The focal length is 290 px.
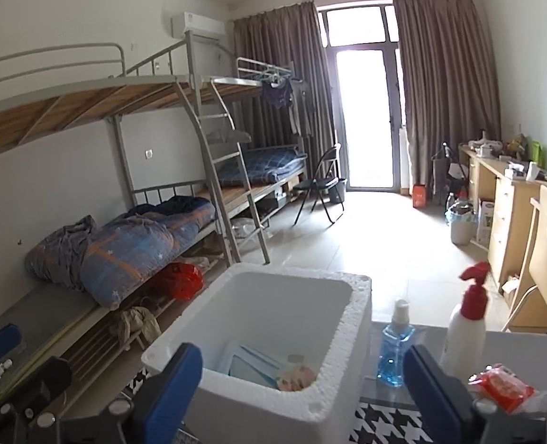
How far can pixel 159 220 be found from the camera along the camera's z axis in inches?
70.77

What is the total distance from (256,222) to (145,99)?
4.392ft

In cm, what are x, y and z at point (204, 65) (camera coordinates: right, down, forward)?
(-91.6, -204.4, 330.1)

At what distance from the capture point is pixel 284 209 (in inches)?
137.99

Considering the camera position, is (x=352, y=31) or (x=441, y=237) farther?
(x=352, y=31)

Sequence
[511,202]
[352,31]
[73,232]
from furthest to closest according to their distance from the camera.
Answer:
1. [352,31]
2. [73,232]
3. [511,202]

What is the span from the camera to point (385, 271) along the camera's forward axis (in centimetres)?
193.2

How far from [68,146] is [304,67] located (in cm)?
283.0

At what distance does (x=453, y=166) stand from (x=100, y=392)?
136.76 inches

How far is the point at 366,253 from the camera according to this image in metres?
2.221

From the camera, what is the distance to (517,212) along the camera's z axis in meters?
1.219

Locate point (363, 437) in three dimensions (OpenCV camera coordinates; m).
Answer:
(0.099, 0.240, 0.249)

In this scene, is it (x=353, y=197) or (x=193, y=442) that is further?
(x=353, y=197)

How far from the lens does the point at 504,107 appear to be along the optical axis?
2.333m

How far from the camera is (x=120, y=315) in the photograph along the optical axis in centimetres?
150.2

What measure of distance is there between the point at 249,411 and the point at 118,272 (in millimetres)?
1198

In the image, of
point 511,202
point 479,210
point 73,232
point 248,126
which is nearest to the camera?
point 511,202

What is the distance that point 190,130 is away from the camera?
125.87 inches

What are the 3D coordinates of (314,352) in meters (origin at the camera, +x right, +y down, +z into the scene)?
(0.049, 0.160, 0.331)

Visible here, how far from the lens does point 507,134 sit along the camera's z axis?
2336 millimetres

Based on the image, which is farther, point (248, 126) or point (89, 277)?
point (248, 126)

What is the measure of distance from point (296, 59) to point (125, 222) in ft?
10.044

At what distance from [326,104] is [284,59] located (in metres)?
0.865
